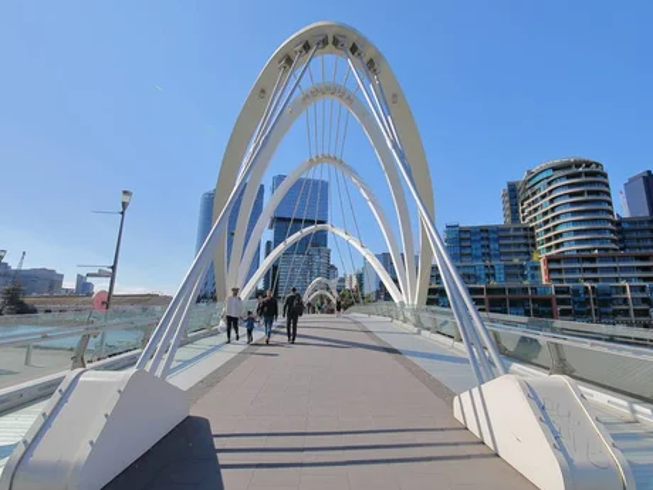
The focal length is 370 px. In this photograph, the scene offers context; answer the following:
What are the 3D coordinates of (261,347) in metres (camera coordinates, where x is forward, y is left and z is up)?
(10.53, 1.79, -2.84)

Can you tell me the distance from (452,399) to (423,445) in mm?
1872

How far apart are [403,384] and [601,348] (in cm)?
290

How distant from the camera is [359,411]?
15.8 ft

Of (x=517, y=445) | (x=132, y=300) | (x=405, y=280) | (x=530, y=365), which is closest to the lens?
(x=517, y=445)

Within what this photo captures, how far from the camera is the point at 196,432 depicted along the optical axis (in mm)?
4091

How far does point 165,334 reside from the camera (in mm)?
4778

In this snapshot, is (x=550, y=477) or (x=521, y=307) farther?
(x=521, y=307)

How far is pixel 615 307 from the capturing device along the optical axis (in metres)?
61.1

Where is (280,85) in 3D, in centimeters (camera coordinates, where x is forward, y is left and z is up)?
(1307, 161, 560)

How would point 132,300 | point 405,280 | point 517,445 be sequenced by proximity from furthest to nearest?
point 132,300 → point 405,280 → point 517,445

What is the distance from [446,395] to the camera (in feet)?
18.4

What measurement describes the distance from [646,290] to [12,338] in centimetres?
7916

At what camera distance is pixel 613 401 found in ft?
15.7

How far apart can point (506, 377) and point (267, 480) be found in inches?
92.1

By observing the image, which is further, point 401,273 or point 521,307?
point 521,307

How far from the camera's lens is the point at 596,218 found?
6892 cm

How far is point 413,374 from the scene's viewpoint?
7052mm

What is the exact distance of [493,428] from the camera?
365 centimetres

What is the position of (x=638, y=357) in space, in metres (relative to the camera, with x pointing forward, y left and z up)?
(4.01, -3.40, -1.22)

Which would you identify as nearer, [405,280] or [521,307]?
[405,280]

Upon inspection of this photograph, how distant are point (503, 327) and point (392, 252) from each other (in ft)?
72.3

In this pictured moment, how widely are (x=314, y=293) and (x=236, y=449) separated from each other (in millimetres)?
62429
